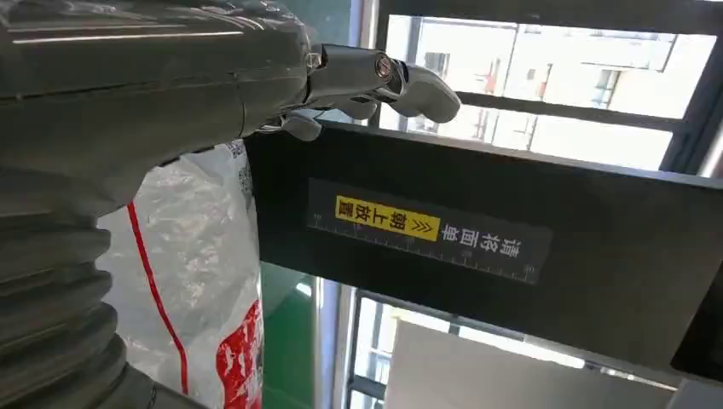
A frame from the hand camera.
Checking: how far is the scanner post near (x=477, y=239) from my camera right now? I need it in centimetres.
approximately 26.9 cm

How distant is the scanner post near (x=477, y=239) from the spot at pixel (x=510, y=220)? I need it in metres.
approximately 0.027 m

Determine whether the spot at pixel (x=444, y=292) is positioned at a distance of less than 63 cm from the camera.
yes

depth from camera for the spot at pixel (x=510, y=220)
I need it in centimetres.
approximately 25.7 cm

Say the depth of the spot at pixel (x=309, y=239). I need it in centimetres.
approximately 31.6 cm

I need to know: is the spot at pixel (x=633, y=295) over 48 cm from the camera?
no

